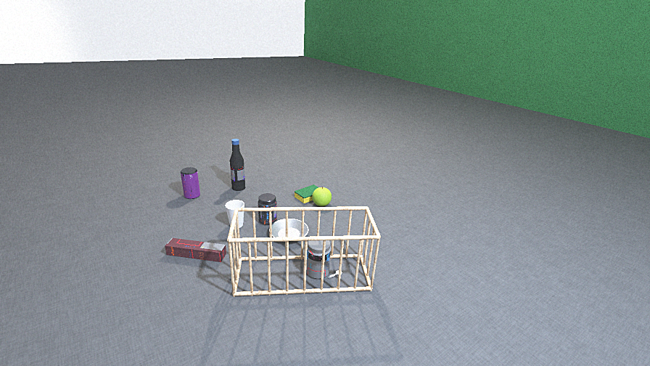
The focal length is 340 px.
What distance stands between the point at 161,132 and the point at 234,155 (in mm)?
972

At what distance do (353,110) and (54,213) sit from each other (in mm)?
2187

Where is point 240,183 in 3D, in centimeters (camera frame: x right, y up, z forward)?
(-37.6, -0.2, 149.8)

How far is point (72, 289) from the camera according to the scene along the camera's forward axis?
0.951 meters

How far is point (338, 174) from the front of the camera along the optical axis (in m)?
1.719

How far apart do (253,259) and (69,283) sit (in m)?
0.522

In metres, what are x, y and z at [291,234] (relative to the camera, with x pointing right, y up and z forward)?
(-0.121, -0.190, 1.230)

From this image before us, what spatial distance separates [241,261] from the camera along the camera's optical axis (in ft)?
3.542

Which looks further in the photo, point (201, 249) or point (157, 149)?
point (157, 149)

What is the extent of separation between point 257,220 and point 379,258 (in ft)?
1.615

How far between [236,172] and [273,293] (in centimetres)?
66.3

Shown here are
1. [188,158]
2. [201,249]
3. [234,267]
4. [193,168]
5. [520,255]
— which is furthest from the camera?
[188,158]

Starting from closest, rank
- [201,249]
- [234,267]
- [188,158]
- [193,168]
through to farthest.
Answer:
1. [234,267]
2. [201,249]
3. [193,168]
4. [188,158]

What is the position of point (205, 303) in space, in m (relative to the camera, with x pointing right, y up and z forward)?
(-0.331, -0.333, 0.933)

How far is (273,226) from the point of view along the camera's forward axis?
1.247m

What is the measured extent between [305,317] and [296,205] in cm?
58.5

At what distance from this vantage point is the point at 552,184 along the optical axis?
5.732ft

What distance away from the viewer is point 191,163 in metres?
1.750

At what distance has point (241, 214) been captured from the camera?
1233mm

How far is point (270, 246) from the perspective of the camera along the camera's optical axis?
1078 mm

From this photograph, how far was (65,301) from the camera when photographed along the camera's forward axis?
914mm

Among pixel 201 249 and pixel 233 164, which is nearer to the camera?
pixel 201 249
